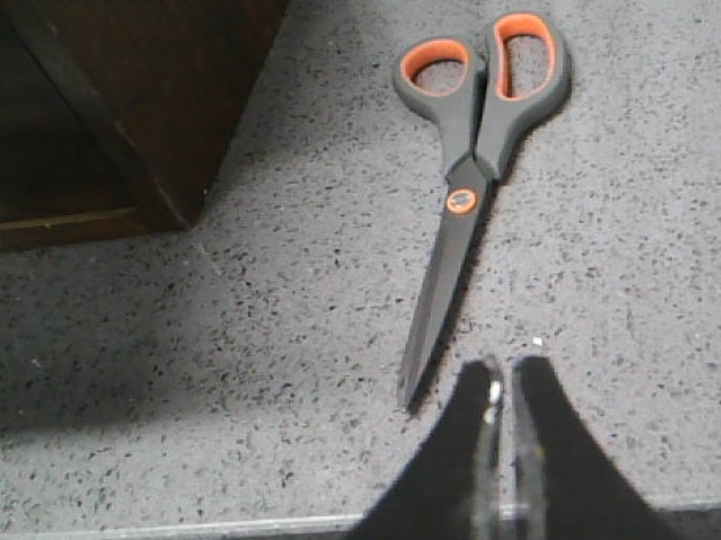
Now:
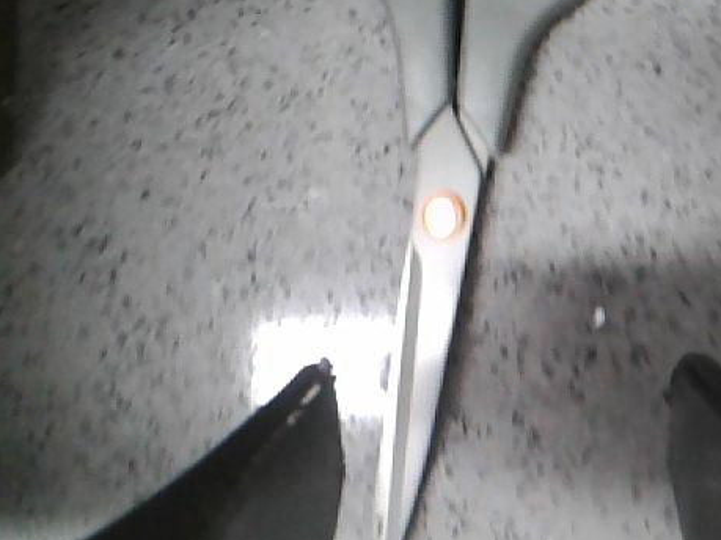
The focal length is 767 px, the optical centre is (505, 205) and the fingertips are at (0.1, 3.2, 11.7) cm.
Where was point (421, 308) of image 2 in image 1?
[445, 250]
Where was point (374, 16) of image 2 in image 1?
[431, 137]
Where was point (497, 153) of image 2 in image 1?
[499, 177]
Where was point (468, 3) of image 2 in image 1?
[484, 112]
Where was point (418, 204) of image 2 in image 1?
[448, 199]
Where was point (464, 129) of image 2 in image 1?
[478, 166]
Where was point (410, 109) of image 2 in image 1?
[447, 162]
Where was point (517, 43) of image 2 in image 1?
[512, 124]
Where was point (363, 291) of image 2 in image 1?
[407, 259]
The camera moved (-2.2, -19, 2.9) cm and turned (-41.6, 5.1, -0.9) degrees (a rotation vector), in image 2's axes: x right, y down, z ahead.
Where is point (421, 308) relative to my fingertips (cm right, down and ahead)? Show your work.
Match in image 1: (445, 250)
Lens distortion: small
Corrected for the turn = (445, 250) rotated by (41.6, -5.1, 0.9) degrees = (350, -406)
Parallax in y = -406 - 308 = -714 px
Pixels from centre = -406 - 205 = -611 px
Depth = (focal length * move down - pixels from centre * move ahead) / parallax = (767 * (-19) - (-611) * 2.9) / (-714) = (-14573 - (-1771.9)) / (-714) = -12801.1 / (-714) = 17.9 cm
Right of the camera = (x - centre x) * depth / focal length = (421 - 505) * 17.9 / 767 = -2.0 cm
Down from the camera = (y - centre y) * depth / focal length = (308 - 205) * 17.9 / 767 = 2.4 cm
Offset = (right, down, depth) - fingertips = (-2.0, 2.4, 17.9) - (0.1, 3.2, 11.7) = (-2.1, -0.8, 6.2) cm
Between the fingers? no
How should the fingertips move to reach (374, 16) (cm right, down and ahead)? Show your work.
Match in image 1: (431, 137)
Lens distortion: small
Corrected for the turn = (431, 137) rotated by (41.6, -5.1, 0.9) degrees = (315, -620)
Parallax in y = -620 - 16 = -636 px
Pixels from centre = -620 - 205 = -825 px
Depth = (focal length * move down - pixels from centre * move ahead) / parallax = (767 * (-19) - (-825) * 2.9) / (-636) = (-14573 - (-2392.5)) / (-636) = -12180.5 / (-636) = 19.2 cm
Right of the camera = (x - centre x) * depth / focal length = (374 - 505) * 19.2 / 767 = -3.3 cm
Down from the camera = (y - centre y) * depth / focal length = (16 - 205) * 19.2 / 767 = -4.7 cm
Offset = (right, down, depth) - fingertips = (-3.3, -4.7, 19.2) - (0.1, 3.2, 11.7) = (-3.4, -7.9, 7.5) cm
Between the fingers? no
